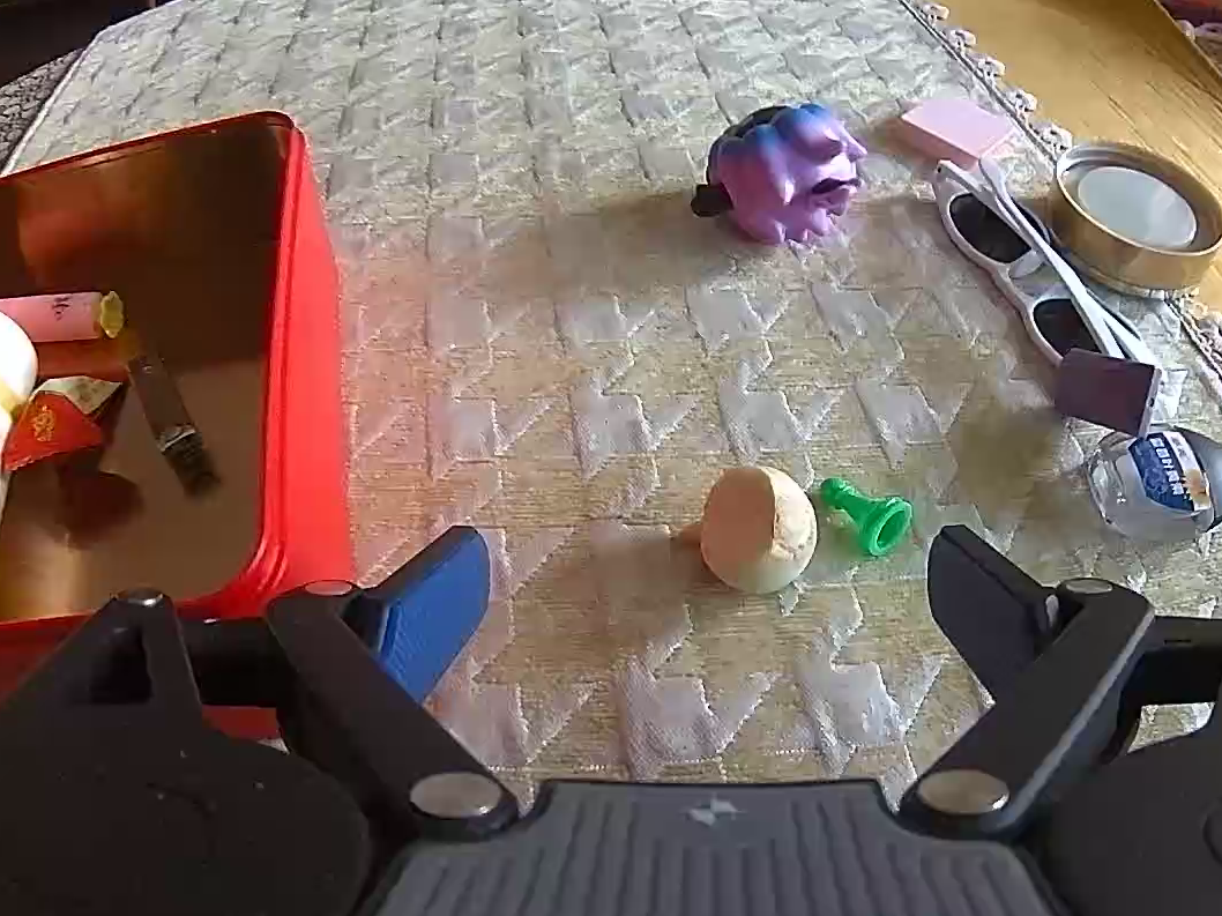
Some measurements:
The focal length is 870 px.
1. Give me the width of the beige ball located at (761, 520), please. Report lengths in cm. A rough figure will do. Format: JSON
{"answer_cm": 3}
